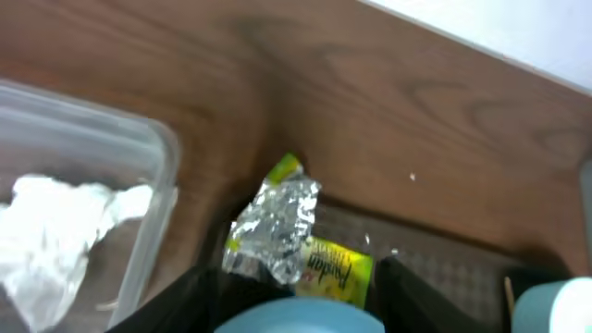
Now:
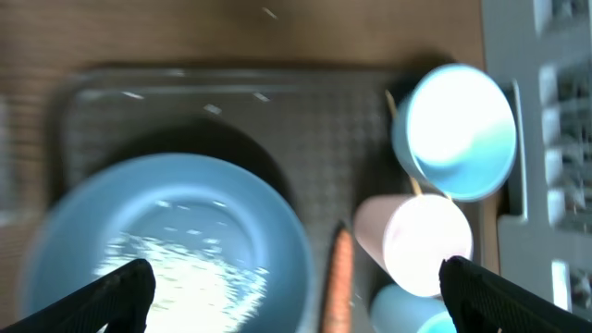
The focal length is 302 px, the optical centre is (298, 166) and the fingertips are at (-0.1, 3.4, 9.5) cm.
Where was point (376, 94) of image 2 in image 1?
[493, 275]
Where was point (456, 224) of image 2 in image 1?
out of view
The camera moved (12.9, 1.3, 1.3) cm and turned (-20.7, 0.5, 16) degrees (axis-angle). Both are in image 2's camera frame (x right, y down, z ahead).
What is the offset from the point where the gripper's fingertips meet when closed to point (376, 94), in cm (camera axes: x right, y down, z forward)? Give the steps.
Same point in image 1: (493, 275)
Lens distortion: small
Corrected for the turn = (493, 275) rotated by (20.7, -0.5, -16) degrees = (490, 108)
Shift in x = 490 - 376 = 114 px
Pixels from centre = 490 - 298 = 192 px
Depth = (focal length * move right - pixels from centre * move ahead) / shift = (302 * 12.9 - 192 * 1.3) / 114 = (3895.8 - 249.6) / 114 = 3646.2 / 114 = 32.0 cm
Right of the camera = (x - centre x) * depth / focal length = (376 - 298) * 32.0 / 302 = 8.3 cm
Down from the camera = (y - centre y) * depth / focal length = (94 - 166) * 32.0 / 302 = -7.6 cm
From the fingertips = (right, down, depth) - fingertips = (8.3, -7.6, 32.0) - (-0.1, 3.4, 9.5) = (8.4, -11.0, 22.5) cm
Between the fingers? no
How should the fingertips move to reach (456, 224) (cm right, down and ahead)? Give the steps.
Same point in image 1: out of view, so can't triangulate
Estimated depth ~ 23.7 cm
Right of the camera = (x - centre x) * depth / focal length = (456 - 298) * 23.7 / 302 = 12.4 cm
Down from the camera = (y - centre y) * depth / focal length = (224 - 166) * 23.7 / 302 = 4.6 cm
From the fingertips = (right, down, depth) - fingertips = (12.4, 4.6, 23.7) - (-0.1, 3.4, 9.5) = (12.5, 1.2, 14.2) cm
Between the fingers? no
